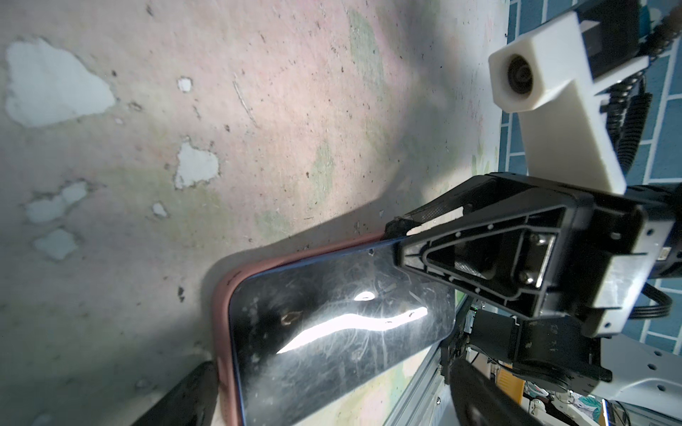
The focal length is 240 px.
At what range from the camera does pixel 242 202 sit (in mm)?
100

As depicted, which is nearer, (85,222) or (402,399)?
(85,222)

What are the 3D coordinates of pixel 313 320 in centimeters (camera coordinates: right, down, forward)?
(-0.9, 3.8, 11.0)

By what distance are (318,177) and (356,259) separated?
46 millimetres

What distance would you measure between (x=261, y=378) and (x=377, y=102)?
164 mm

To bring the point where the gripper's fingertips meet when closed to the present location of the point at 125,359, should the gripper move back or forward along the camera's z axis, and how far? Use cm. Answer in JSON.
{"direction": "back", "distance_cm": 1.8}

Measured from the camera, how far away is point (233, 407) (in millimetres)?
92

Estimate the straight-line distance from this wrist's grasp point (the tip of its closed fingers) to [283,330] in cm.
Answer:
2.4

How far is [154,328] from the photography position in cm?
8.1

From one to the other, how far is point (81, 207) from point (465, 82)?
0.368 meters

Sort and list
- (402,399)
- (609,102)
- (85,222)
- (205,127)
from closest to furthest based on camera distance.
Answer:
1. (85,222)
2. (205,127)
3. (609,102)
4. (402,399)

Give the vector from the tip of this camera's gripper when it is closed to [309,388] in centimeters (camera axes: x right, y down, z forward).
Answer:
(-1.0, 1.6, 1.7)

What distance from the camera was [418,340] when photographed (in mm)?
163

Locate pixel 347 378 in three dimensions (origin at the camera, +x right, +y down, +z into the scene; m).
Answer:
(0.008, 0.071, 0.125)

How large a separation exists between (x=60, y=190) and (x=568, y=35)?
0.181 meters

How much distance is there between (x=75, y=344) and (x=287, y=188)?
0.086m

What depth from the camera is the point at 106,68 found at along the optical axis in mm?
67

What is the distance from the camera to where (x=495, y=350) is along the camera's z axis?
1.090 feet

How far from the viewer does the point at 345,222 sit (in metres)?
0.150

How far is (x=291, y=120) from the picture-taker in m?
0.113

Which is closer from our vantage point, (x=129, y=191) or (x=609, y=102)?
(x=129, y=191)

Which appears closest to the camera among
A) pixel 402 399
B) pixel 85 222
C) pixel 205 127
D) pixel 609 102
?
pixel 85 222

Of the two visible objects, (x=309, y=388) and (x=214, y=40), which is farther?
(x=309, y=388)

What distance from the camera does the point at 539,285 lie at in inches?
4.60

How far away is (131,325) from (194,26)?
95 mm

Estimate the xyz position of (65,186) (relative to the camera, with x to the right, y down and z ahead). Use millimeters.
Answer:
(-71, -12, 64)

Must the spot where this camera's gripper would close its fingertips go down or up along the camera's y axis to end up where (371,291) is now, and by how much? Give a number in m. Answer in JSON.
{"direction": "up", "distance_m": 0.020}
